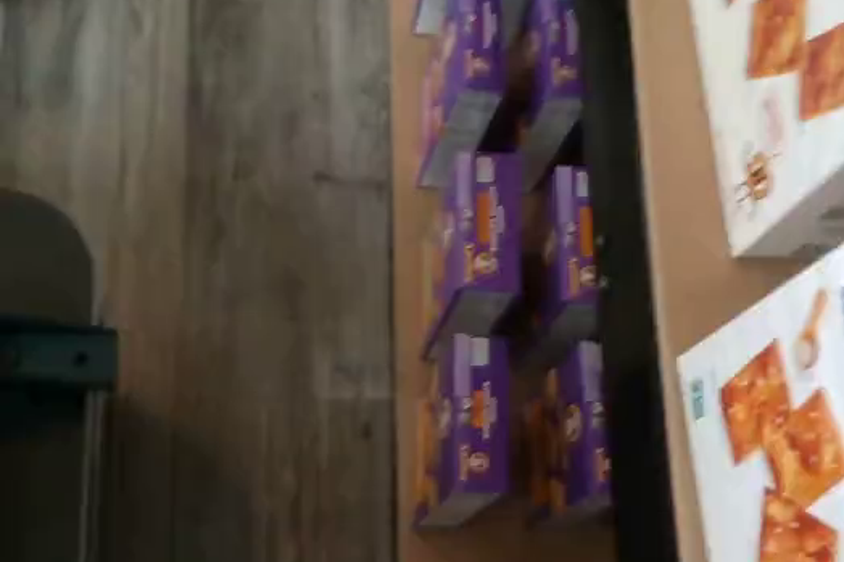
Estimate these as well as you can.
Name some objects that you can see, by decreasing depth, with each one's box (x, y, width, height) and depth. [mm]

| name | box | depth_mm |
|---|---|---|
| purple snack box | [522, 166, 77, 203] | 898 |
| purple snack box | [424, 151, 98, 206] | 861 |
| purple snack box | [557, 341, 55, 178] | 843 |
| purple snack box | [416, 335, 93, 193] | 824 |

